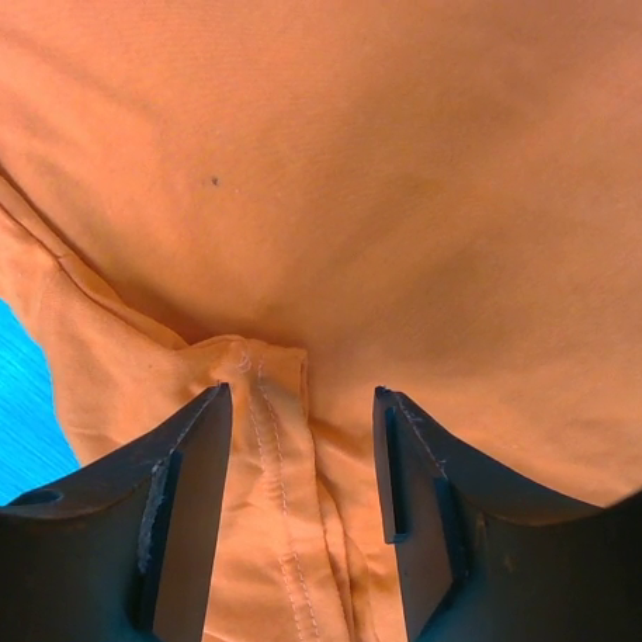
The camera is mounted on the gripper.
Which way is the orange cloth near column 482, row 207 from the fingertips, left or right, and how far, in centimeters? 4.8 cm to the right
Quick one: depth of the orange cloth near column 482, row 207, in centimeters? 14.7 cm
